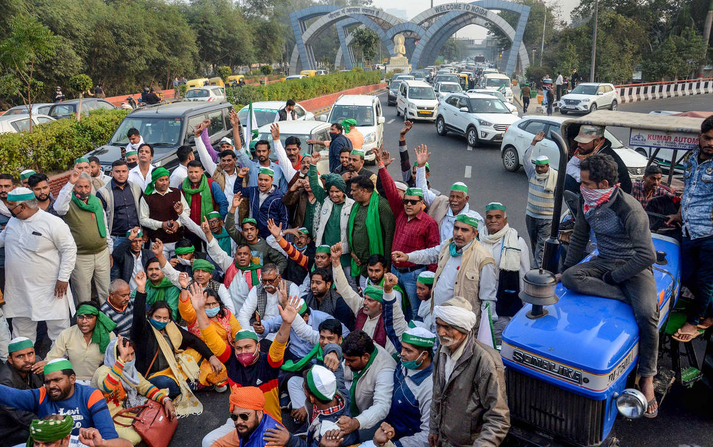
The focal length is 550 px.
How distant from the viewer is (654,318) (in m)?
3.90

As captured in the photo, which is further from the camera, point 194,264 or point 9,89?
point 9,89

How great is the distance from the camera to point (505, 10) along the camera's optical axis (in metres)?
64.6

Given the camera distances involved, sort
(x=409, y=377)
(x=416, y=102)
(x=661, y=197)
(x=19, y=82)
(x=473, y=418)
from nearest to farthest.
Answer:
(x=473, y=418), (x=409, y=377), (x=661, y=197), (x=19, y=82), (x=416, y=102)

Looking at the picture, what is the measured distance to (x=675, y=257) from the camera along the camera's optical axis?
4.80 m

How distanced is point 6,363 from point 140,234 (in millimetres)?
2423

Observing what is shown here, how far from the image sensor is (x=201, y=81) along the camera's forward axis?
36344 millimetres

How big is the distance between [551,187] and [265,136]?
6.71 meters

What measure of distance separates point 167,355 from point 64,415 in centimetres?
139

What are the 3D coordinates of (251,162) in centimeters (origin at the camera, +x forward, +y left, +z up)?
(822, 156, 91)

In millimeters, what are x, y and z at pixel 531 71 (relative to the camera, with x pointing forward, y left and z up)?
(54094, -17080, 14847)

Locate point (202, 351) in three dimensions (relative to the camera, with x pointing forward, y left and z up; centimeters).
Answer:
(568, 158, -132)

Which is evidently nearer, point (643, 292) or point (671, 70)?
point (643, 292)

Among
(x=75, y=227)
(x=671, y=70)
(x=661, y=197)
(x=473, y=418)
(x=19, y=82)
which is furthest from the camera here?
(x=671, y=70)

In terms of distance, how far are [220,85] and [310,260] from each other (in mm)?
29464

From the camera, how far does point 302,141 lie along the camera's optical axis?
11.6 m

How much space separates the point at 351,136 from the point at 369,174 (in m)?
3.62

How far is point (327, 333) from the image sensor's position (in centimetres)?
493

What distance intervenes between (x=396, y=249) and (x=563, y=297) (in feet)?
7.25

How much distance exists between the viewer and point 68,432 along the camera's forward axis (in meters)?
3.81

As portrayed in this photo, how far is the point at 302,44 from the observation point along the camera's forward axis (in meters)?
72.6

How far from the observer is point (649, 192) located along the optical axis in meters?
6.05

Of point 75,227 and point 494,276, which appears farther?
point 75,227
